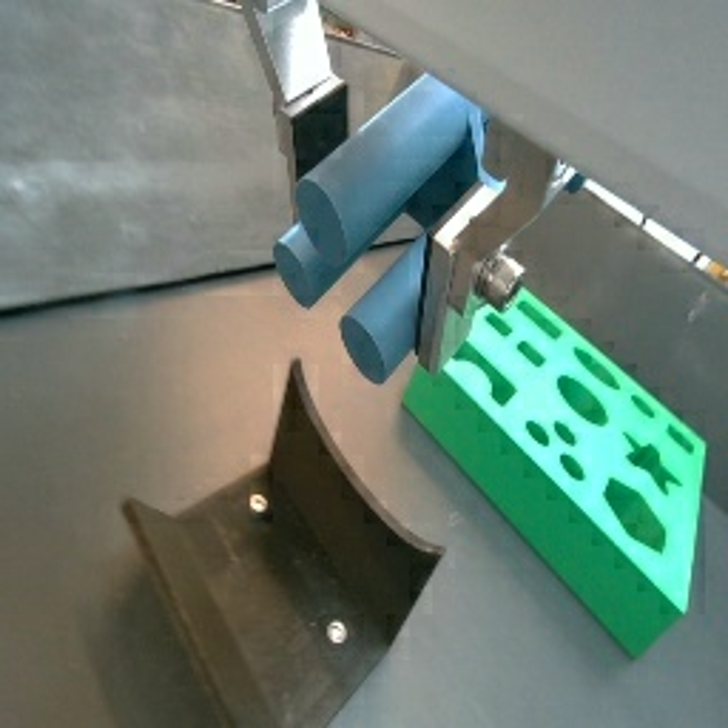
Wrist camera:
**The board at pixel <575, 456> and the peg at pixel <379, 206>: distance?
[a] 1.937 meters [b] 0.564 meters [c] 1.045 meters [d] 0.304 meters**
d

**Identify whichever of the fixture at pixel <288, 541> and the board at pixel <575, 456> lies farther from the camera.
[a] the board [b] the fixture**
a

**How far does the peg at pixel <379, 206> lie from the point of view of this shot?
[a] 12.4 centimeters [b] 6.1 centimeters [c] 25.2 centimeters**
a

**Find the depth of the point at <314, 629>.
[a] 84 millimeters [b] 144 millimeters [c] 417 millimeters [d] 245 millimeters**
d

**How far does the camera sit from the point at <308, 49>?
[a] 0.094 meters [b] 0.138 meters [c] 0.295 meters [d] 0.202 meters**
b

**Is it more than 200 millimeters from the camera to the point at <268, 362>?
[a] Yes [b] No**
a

